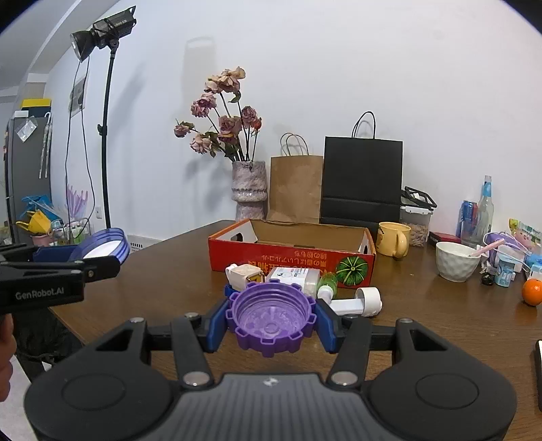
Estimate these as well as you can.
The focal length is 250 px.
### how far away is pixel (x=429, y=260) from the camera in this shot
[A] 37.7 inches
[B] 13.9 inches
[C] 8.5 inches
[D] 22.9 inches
[D] 22.9 inches

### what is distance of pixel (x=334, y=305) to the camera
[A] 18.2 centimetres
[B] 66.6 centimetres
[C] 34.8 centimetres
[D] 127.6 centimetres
[C] 34.8 centimetres

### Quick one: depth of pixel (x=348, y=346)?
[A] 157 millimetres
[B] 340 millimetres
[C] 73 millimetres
[C] 73 millimetres

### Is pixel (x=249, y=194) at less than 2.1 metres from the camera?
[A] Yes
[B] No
[A] Yes

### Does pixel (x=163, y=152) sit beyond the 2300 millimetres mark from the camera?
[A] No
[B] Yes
[A] No

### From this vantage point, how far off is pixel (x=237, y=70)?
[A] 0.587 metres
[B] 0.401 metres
[A] 0.587 metres

